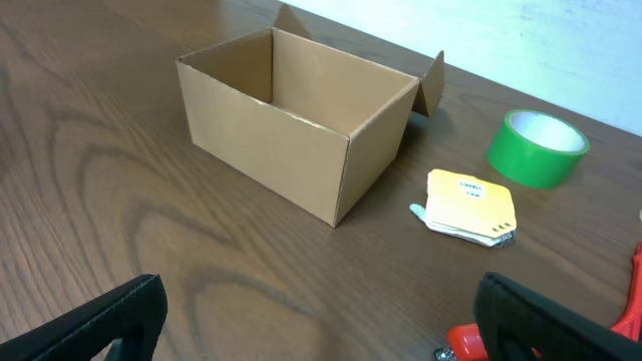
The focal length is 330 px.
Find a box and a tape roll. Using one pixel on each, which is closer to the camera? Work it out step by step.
Box: pixel (319, 113), depth ~ 41.3 cm
Tape roll: pixel (538, 149), depth ~ 33.7 cm
Compare the depths: 33.7 < 41.3
Answer: tape roll
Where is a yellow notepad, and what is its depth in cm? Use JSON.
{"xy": [468, 212], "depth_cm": 30.0}
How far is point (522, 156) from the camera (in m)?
0.352
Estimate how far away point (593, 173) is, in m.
0.392
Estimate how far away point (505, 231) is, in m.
0.288
